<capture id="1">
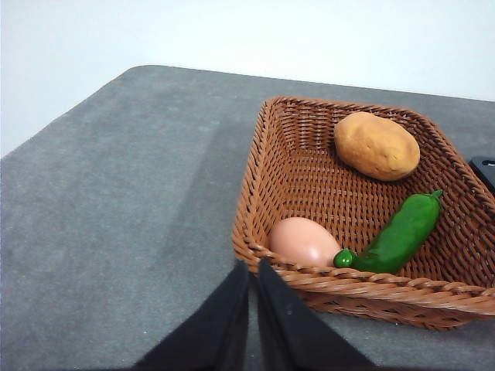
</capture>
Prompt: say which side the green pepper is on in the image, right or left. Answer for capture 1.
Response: right

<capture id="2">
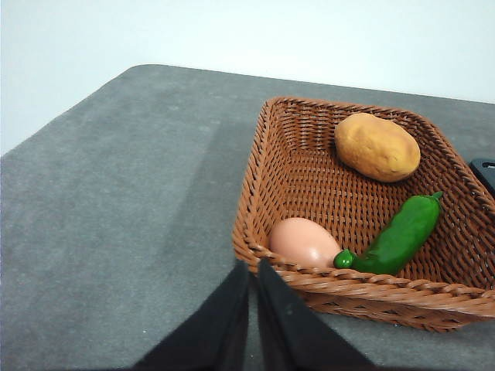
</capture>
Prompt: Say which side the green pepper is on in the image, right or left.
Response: right

